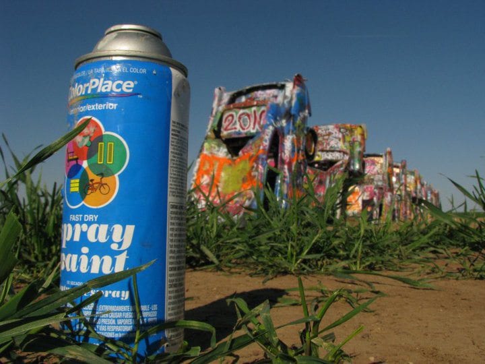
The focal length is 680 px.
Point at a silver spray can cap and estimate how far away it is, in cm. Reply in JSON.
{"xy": [131, 46], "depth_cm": 39.0}
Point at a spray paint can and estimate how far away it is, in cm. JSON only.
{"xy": [128, 180], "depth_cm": 37.8}
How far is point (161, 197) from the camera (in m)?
0.38
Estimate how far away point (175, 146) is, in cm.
39.2
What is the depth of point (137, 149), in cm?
38.0
